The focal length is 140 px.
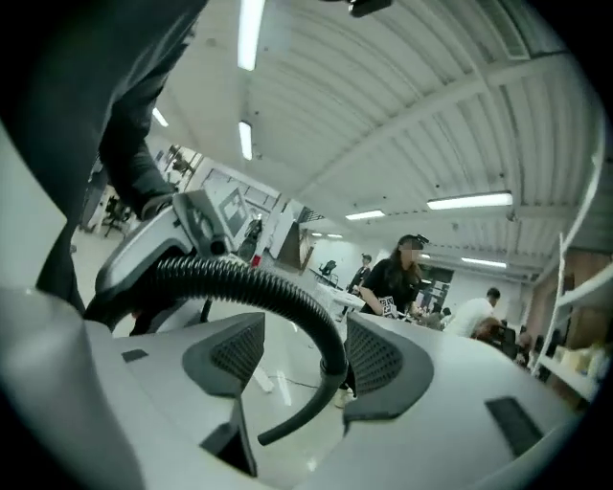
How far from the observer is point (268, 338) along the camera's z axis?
5.185 ft

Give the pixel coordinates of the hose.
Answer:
[286,293]

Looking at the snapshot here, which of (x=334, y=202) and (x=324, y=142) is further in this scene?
(x=334, y=202)

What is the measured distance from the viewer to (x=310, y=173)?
11.017ft

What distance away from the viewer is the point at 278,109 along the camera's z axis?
5.932 ft

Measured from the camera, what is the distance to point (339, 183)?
3241 mm

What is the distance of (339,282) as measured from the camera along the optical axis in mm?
5307

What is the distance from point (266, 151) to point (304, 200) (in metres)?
2.100

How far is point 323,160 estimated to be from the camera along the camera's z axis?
8.861 ft

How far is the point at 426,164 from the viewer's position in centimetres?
160.3

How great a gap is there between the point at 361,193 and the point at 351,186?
34.0 centimetres

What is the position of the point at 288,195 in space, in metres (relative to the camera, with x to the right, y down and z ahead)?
(-0.497, -1.565, 4.692)

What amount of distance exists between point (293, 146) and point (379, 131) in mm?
1741

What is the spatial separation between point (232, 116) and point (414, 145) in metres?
3.201

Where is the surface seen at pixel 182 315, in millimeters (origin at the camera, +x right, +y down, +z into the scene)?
(-1186, 713, 1089)

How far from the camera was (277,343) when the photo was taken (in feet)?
5.090

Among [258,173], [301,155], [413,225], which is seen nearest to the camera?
[301,155]

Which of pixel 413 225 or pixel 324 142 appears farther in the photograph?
pixel 413 225
